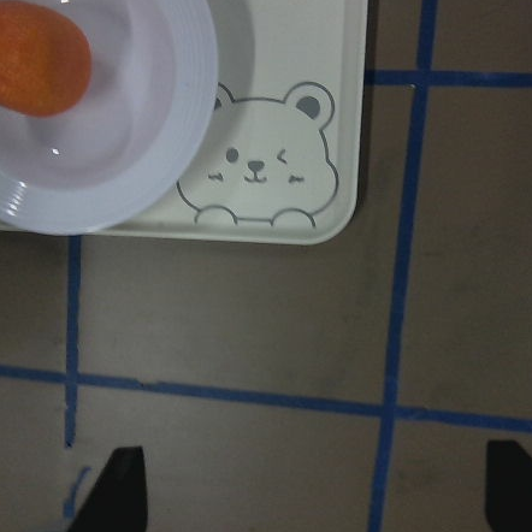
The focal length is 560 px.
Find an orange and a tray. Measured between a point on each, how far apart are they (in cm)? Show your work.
Orange: pixel (25, 53), depth ≈ 35.6 cm
Tray: pixel (270, 177), depth ≈ 40.3 cm
Offset in the image plane ≈ 17.3 cm
Depth offset = 40.3 − 35.6 = 4.7 cm
Total distance = √(offset in the image plane² + depth offset²) = √(17.3² + 4.7²) = 17.9 cm
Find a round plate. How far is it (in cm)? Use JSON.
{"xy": [74, 171], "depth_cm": 41.7}
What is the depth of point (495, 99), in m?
0.377
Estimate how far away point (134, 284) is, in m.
0.422
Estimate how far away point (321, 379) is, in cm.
42.0
